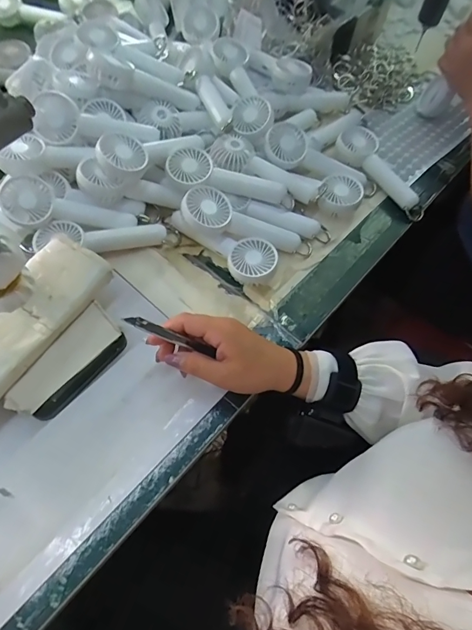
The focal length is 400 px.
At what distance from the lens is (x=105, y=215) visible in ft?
1.599

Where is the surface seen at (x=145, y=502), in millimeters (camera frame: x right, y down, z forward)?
(-84, 172, 369)

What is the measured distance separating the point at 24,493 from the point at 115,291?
0.227 meters

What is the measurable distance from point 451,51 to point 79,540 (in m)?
0.766

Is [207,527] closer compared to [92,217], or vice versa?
[92,217]

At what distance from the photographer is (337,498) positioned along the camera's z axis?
31.0 cm

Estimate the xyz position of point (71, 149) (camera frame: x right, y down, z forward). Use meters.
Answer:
(-0.201, -0.202, 0.491)

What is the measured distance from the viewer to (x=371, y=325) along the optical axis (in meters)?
0.772

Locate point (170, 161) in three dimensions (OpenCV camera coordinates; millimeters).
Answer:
(-79, -186, 486)

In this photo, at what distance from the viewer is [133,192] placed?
0.494 metres

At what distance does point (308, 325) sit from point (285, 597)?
27.1cm

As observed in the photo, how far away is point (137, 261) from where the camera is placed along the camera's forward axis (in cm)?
48.6

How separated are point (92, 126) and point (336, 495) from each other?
1.599 ft

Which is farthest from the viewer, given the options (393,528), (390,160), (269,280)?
(390,160)

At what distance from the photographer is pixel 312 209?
1.746 ft

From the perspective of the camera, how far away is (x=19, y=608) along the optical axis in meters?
0.324

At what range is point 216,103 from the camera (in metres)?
0.528

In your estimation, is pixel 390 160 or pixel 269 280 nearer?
pixel 269 280

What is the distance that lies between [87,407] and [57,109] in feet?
1.133

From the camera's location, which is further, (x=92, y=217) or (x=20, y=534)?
(x=92, y=217)

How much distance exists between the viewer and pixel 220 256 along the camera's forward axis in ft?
1.601

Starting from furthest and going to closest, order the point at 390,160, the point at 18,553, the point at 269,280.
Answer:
the point at 390,160 → the point at 269,280 → the point at 18,553

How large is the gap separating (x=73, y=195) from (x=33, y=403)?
26.3 cm
